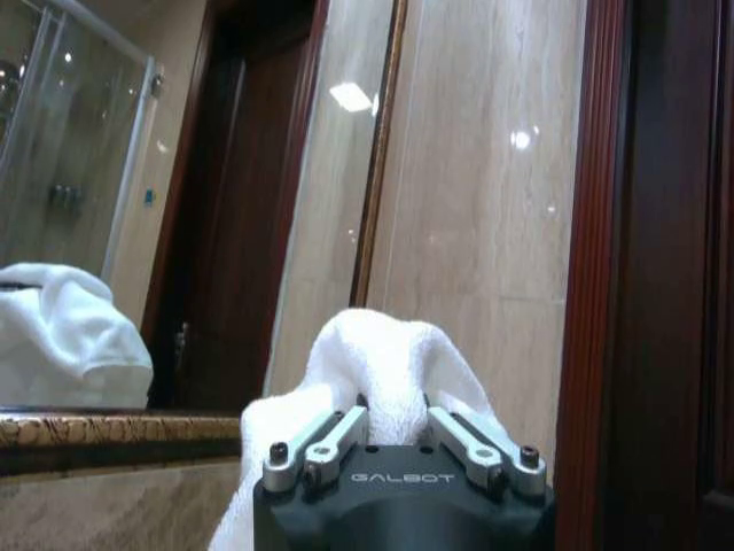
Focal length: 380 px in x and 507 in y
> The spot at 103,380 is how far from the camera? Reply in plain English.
The depth of the spot at 103,380 is 60.7 centimeters.
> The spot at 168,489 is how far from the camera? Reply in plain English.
The depth of the spot at 168,489 is 47.2 centimeters.
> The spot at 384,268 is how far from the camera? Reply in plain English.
The depth of the spot at 384,268 is 87.7 centimeters.
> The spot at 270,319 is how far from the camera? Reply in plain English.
The depth of the spot at 270,319 is 102.7 centimeters.
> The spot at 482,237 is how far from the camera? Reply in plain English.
The depth of the spot at 482,237 is 76.4 centimeters.
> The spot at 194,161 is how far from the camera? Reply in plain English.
The depth of the spot at 194,161 is 146.0 centimeters.
